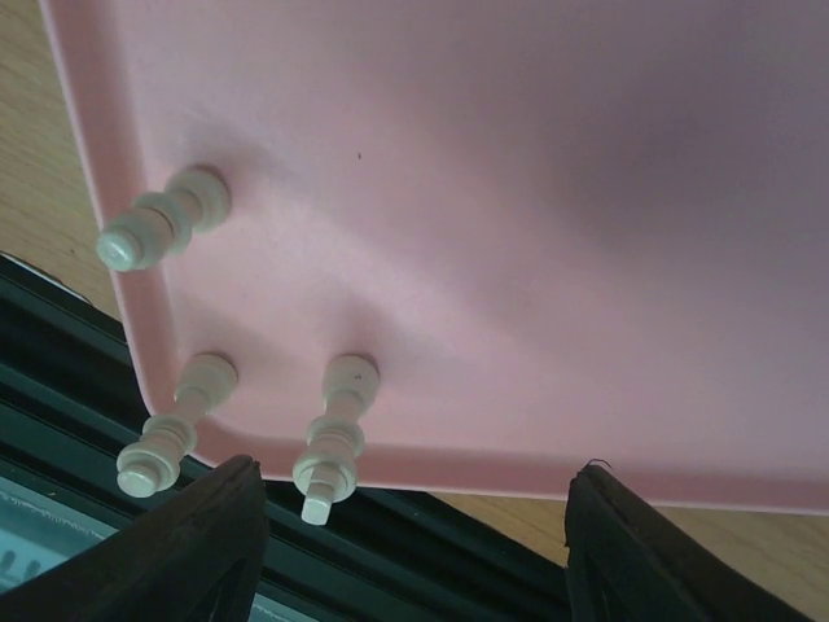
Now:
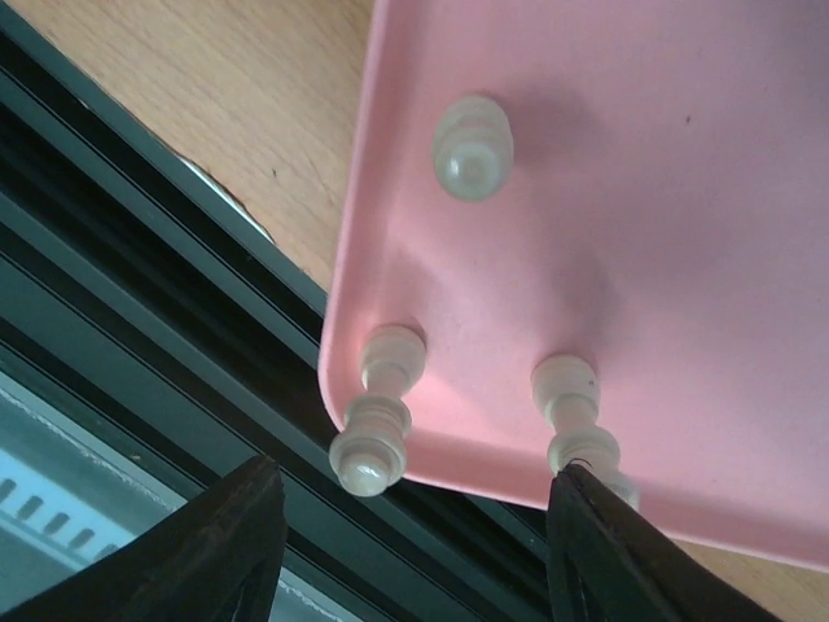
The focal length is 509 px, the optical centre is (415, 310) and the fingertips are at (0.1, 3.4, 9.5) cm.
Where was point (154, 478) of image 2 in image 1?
[71, 509]
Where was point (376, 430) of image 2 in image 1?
[150, 445]
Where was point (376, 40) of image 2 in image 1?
[81, 150]
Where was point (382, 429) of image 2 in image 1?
[156, 444]
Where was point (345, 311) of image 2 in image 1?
[149, 351]
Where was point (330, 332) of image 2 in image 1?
[140, 370]
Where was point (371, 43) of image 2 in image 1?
[79, 152]
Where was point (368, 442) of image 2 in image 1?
[140, 456]
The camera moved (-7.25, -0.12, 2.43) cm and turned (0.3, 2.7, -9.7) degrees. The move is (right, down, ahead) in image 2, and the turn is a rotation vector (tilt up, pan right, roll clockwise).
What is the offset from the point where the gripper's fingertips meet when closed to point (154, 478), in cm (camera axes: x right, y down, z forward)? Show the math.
In image 1: (71, 509)
Lens distortion: small
Without the rotation = (71, 509) rotated by (-0.3, -2.7, 9.7) degrees = (4, 454)
Shift in x = 4 - 154 = -150 px
Pixels from centre = 4 - 415 = -411 px
Depth = (focal length * move right - pixels from centre * move ahead) / shift = (509 * (-7.25) - (-411) * 2.43) / (-150) = (-3690.25 - (-998.73)) / (-150) = -2691.52 / (-150) = 17.9 cm
Right of the camera ≈ -9.3 cm
Down from the camera ≈ 6.0 cm
Offset = (right, down, depth) - fingertips = (-9.3, 6.0, 17.9) - (0.1, 3.4, 9.5) = (-9.4, 2.6, 8.4) cm
Is that point where the fingertips would close? no
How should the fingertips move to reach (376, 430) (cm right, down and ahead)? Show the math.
In image 1: (150, 445)
Lens distortion: small
Without the rotation = (150, 445) rotated by (-0.3, -2.7, 9.7) degrees = (98, 402)
Shift in x = 98 - 376 = -278 px
Pixels from centre = 98 - 415 = -317 px
Depth = (focal length * move right - pixels from centre * move ahead) / shift = (509 * (-7.25) - (-317) * 2.43) / (-278) = (-3690.25 - (-770.31)) / (-278) = -2919.94 / (-278) = 10.5 cm
Right of the camera = (x - centre x) * depth / focal length = (376 - 415) * 10.5 / 509 = -0.8 cm
Down from the camera = (y - centre y) * depth / focal length = (430 - 310) * 10.5 / 509 = 2.5 cm
Offset = (right, down, depth) - fingertips = (-0.8, 2.5, 10.5) - (0.1, 3.4, 9.5) = (-0.9, -0.9, 1.0) cm
Is that point where the fingertips would close? maybe
